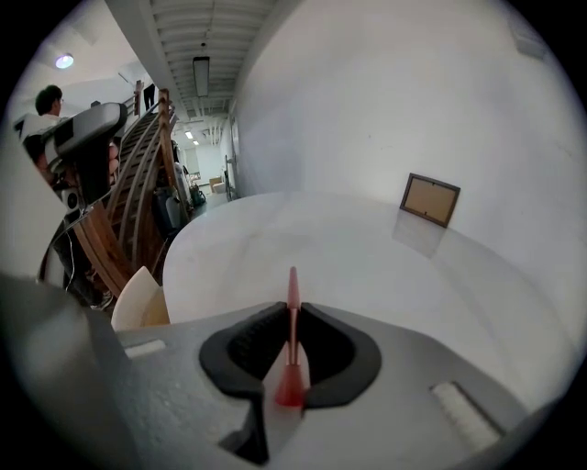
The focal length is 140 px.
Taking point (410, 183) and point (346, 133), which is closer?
point (410, 183)

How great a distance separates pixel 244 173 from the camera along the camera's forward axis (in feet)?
8.241

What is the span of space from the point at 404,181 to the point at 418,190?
6.0cm

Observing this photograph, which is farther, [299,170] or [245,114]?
[245,114]

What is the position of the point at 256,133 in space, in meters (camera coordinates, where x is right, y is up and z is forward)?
(-0.454, 1.223, 1.440)

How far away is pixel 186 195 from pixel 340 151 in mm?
3479

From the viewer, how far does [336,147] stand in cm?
56.8

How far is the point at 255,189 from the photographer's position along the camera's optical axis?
6.558ft

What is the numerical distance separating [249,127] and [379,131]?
1897 millimetres

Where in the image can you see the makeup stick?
(292, 286)

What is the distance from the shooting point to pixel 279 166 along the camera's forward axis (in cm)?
112.2

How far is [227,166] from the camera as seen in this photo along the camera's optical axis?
12.333ft

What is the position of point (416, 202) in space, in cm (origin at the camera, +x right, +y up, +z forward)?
(37.7, 9.6, 33.5)

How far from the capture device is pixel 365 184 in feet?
1.631

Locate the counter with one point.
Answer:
(367, 267)

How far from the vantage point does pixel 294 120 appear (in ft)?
2.503

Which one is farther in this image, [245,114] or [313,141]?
[245,114]

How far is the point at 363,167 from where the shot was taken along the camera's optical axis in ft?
1.585

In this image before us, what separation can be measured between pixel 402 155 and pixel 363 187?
19.2 cm
